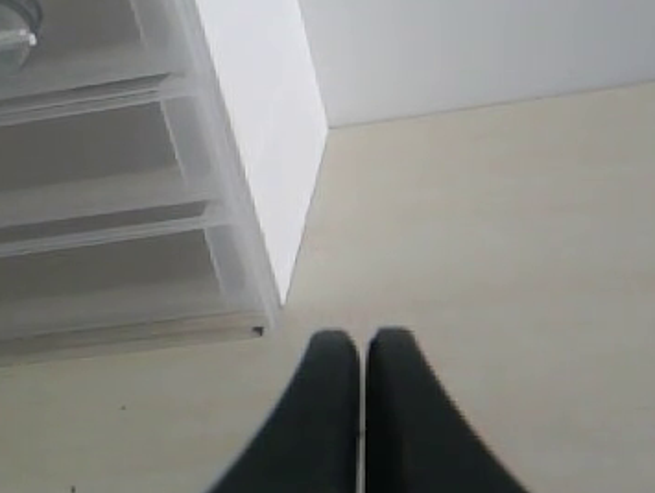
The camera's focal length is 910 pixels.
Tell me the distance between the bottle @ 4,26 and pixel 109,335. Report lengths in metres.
approximately 0.189 metres

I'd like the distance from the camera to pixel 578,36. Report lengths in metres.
approximately 0.650 metres

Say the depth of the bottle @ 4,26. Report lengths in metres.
approximately 0.440 metres

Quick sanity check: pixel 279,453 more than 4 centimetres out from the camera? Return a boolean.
true

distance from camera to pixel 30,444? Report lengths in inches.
approximately 18.8 inches

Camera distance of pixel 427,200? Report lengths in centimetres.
approximately 59.1 centimetres

